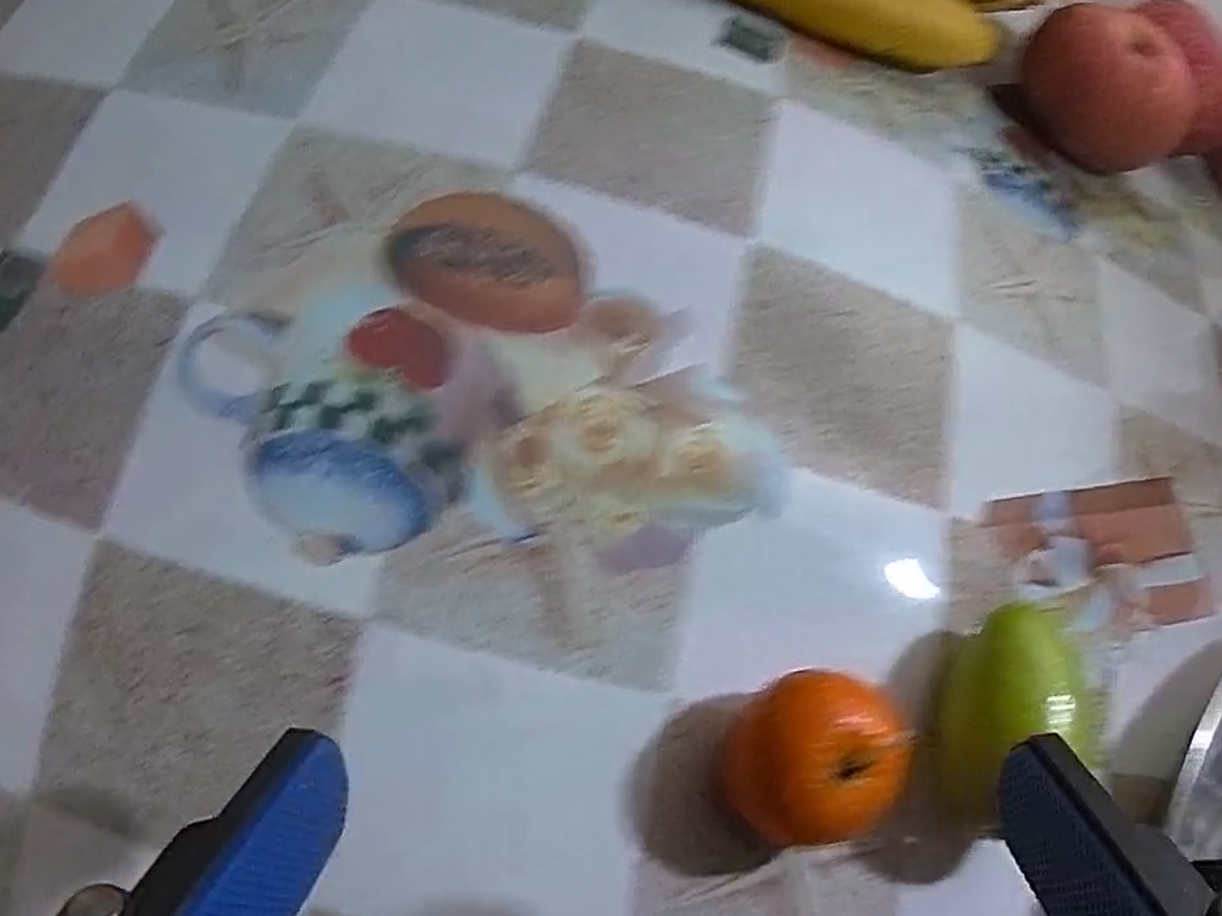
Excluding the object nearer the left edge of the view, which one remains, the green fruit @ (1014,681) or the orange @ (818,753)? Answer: The green fruit
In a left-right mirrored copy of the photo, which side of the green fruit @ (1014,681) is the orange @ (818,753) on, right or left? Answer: Right
